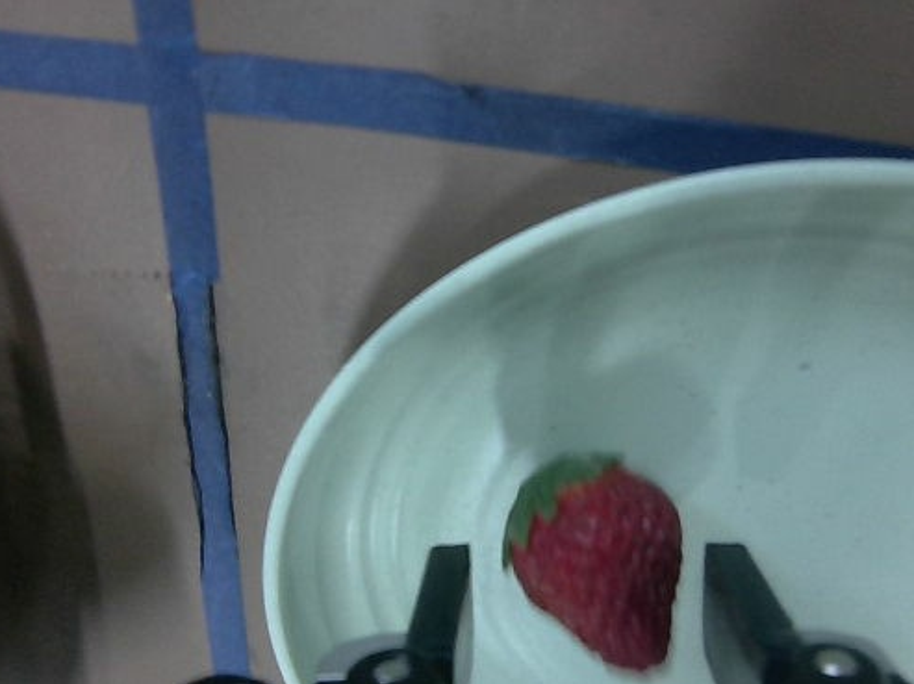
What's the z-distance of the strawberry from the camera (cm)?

14.7

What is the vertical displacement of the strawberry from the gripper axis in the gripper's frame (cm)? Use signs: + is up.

+1.5

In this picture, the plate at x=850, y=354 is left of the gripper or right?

right

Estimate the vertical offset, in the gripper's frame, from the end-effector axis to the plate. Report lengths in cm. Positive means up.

+4.4

